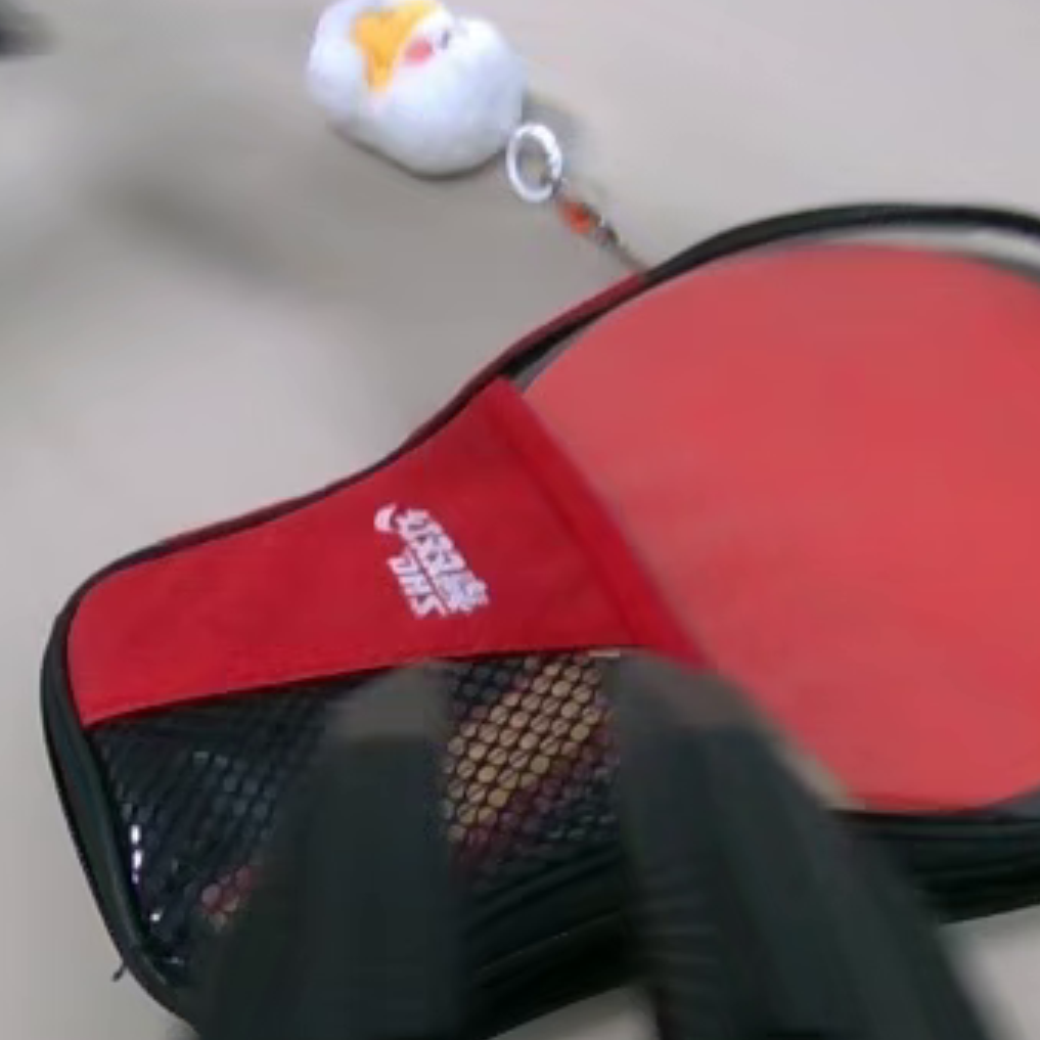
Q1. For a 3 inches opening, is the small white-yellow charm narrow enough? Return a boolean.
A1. true

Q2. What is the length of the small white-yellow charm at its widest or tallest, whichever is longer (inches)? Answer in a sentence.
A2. My estimate is 2.6 inches.

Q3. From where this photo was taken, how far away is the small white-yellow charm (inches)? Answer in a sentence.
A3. The small white-yellow charm sits about 13.4 inches away.

